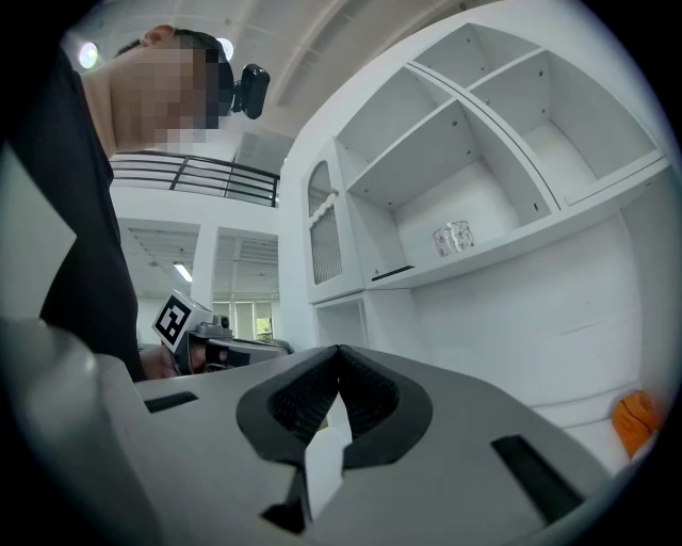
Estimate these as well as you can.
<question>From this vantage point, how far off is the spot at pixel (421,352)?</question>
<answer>approximately 0.48 m</answer>
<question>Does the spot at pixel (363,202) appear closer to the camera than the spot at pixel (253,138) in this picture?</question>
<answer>yes</answer>
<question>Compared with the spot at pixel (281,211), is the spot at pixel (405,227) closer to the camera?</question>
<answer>yes</answer>
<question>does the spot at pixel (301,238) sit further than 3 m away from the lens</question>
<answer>no</answer>
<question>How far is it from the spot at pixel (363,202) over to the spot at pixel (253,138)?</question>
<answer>approximately 3.65 m</answer>
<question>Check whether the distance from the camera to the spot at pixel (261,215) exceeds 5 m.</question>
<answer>no</answer>
